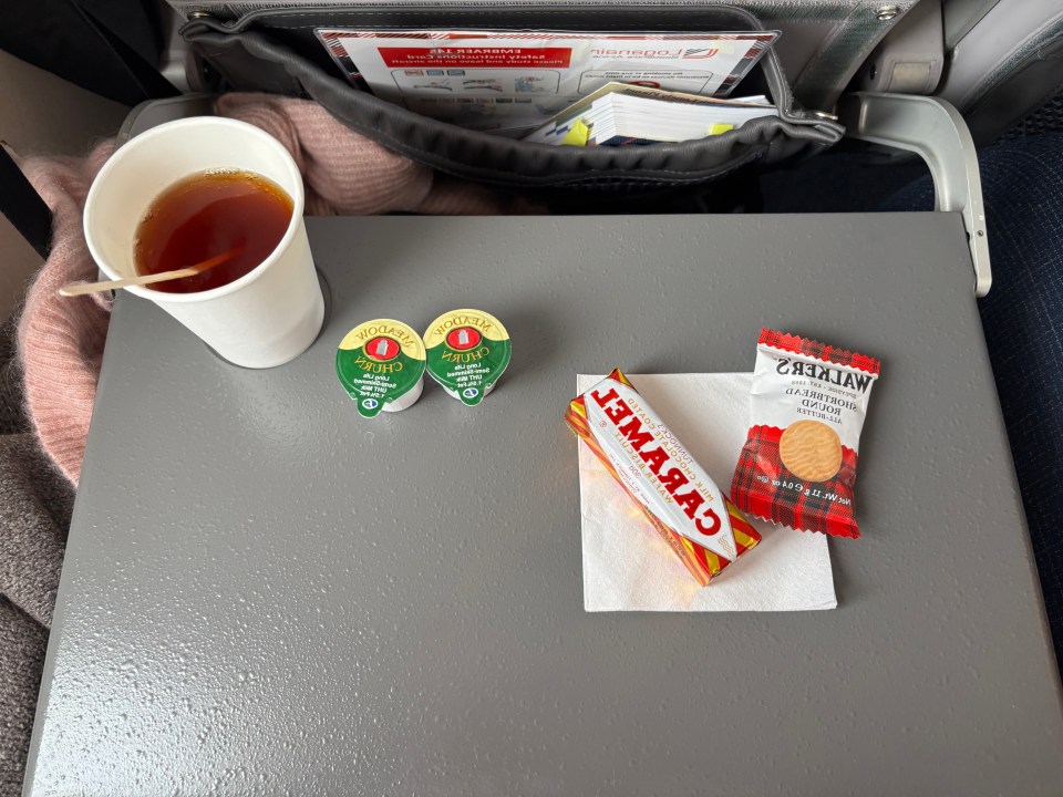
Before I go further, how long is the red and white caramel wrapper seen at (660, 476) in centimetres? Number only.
9.7

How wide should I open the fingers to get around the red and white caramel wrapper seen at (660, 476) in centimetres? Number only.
3.2

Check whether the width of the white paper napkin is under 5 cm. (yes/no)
no

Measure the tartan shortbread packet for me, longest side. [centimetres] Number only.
8.7

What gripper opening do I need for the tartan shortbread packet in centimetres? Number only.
5.0

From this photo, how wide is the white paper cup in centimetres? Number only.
8.6

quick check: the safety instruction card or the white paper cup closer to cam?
white paper cup

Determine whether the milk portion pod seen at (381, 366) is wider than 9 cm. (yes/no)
no

